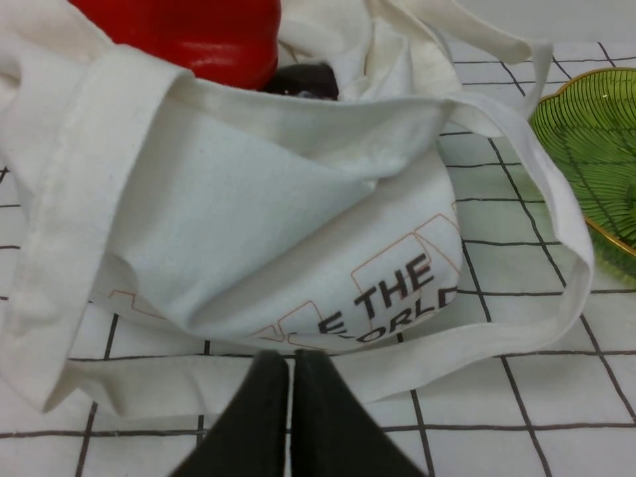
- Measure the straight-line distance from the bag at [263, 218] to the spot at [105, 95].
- 6.2 cm
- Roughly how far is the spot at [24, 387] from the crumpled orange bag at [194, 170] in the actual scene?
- not visible
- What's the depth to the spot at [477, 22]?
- 29.5 cm
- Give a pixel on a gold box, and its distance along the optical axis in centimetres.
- no gold box in view
